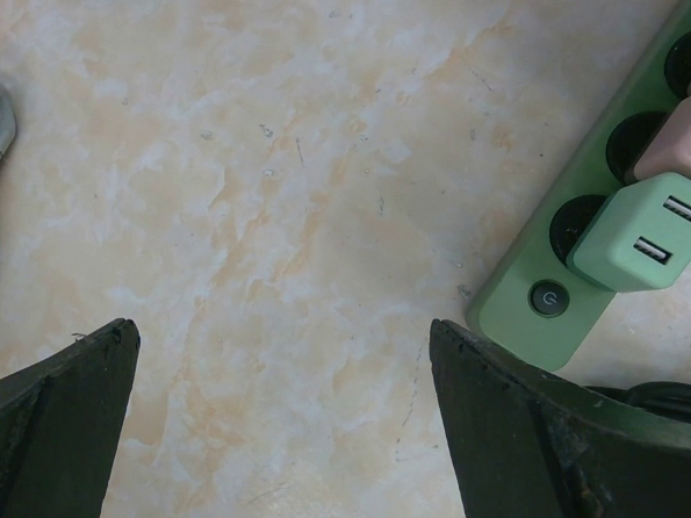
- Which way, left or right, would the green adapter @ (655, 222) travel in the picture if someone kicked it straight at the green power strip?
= left
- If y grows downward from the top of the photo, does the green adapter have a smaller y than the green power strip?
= yes
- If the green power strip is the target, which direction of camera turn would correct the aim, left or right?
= right
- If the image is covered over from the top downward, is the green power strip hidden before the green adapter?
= no
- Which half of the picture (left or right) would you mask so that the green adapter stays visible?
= left
